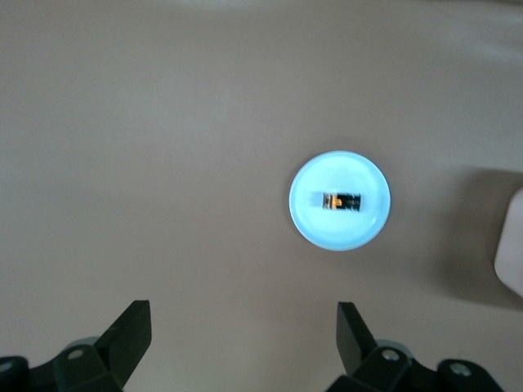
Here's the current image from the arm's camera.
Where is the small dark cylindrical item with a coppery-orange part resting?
It is resting on the round blue dish.
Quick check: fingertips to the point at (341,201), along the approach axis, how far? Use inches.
roughly 16.3 in
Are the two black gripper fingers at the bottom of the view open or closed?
Open
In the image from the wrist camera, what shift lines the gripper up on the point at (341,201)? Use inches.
right 5.9 in; up 0.9 in
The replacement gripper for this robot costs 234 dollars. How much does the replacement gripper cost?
The replacement gripper costs 234 dollars.
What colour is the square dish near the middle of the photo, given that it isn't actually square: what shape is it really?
Round
